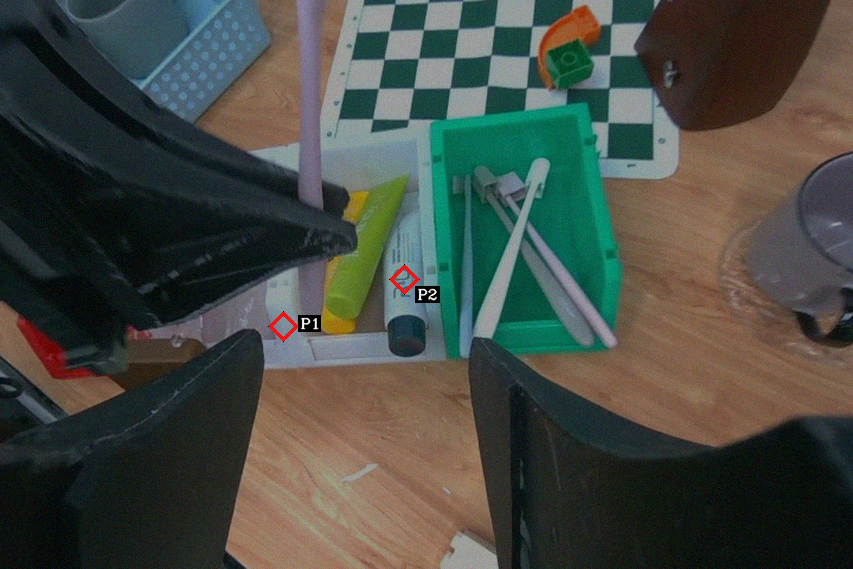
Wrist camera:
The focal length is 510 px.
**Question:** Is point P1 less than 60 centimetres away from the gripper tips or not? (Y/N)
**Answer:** Y

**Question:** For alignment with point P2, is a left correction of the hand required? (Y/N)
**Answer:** N

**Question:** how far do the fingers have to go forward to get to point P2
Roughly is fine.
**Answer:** about 17 centimetres

